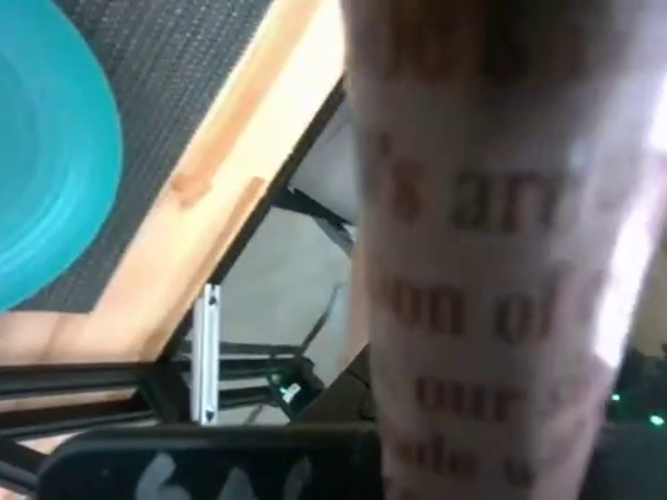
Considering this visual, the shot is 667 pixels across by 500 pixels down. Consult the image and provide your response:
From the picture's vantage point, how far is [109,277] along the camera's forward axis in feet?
1.334

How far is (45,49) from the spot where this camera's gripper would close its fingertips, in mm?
275

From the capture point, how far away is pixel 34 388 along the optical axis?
0.399m

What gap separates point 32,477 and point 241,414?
0.346 metres

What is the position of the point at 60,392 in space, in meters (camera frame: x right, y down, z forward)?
(-0.242, 0.127, 0.421)

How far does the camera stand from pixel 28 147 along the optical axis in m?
0.300

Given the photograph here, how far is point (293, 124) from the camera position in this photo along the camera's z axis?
436 mm

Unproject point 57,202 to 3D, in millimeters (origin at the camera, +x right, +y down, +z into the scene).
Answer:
(-184, -32, 319)

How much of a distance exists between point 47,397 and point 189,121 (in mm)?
276

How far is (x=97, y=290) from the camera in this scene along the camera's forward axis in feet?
1.334

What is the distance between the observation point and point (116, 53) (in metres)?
0.309

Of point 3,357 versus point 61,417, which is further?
point 61,417

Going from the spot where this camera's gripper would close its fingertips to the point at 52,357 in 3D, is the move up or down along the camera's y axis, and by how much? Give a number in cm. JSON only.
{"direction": "down", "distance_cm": 7.5}

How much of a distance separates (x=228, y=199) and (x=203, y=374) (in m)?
0.183

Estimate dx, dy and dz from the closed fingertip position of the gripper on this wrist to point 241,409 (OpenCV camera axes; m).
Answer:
(-0.150, 0.206, 0.543)

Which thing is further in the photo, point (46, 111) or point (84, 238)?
point (84, 238)

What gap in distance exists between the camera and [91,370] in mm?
444

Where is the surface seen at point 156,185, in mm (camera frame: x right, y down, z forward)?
(-144, -53, 383)

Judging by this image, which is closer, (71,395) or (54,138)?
(54,138)

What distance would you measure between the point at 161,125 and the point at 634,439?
0.375 m

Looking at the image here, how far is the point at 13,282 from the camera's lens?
0.323 metres

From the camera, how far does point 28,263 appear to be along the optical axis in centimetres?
32.4

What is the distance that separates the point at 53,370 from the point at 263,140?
0.276 m

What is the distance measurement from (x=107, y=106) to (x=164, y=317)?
25.0 cm

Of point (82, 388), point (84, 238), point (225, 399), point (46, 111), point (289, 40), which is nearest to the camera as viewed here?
point (46, 111)

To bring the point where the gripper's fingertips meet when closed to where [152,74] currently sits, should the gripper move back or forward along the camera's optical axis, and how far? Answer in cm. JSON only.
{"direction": "forward", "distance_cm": 22.3}

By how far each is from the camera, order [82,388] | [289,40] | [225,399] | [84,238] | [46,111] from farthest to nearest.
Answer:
[225,399]
[82,388]
[289,40]
[84,238]
[46,111]
